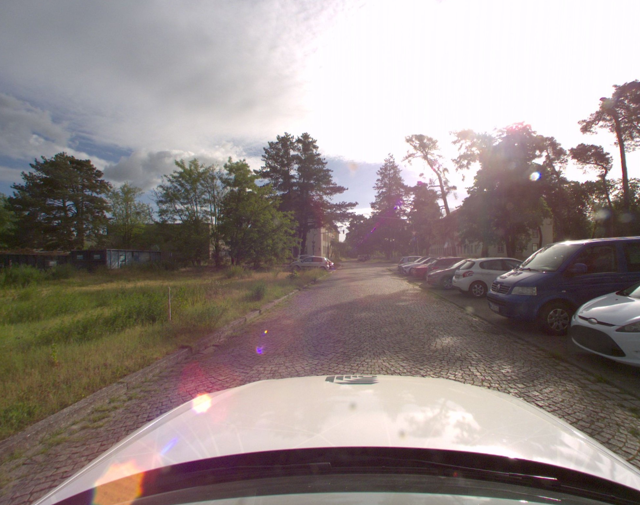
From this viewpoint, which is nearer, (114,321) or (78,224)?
(114,321)

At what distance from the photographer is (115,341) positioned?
18.4 ft

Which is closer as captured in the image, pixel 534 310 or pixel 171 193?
pixel 534 310

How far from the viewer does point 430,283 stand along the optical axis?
47.6 ft

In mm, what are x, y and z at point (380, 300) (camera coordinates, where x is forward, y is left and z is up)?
(10655, -2127, -1609)

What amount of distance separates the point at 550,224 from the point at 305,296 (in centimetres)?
8221

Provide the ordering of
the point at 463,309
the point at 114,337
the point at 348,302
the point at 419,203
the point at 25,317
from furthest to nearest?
the point at 419,203 → the point at 348,302 → the point at 463,309 → the point at 25,317 → the point at 114,337

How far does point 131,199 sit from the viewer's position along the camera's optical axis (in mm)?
56310

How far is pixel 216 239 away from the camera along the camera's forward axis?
99.5ft

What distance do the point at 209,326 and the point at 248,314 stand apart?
5.88 feet

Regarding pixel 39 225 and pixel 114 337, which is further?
pixel 39 225

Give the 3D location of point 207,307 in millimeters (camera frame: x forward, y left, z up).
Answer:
(7953, 2677, -1328)

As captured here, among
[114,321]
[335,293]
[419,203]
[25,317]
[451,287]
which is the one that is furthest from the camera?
[419,203]

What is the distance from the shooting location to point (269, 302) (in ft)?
34.4

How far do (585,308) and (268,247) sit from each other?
2368cm

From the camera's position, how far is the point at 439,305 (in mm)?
9784

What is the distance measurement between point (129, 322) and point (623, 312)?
8217 mm

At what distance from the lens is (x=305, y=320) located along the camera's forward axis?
7685mm

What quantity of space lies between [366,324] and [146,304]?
477cm

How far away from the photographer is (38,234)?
162 ft

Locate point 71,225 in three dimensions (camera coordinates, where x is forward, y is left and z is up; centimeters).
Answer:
(5218, 3767, 406)

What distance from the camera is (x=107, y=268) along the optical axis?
2156 centimetres

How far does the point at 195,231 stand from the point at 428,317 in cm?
2394
